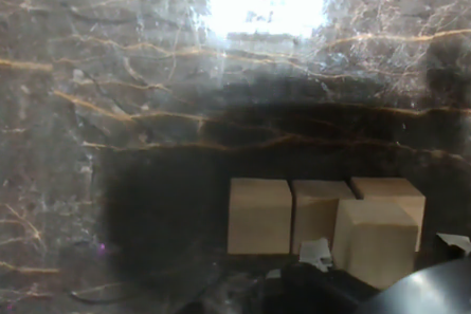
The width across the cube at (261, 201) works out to 29 millimetres.
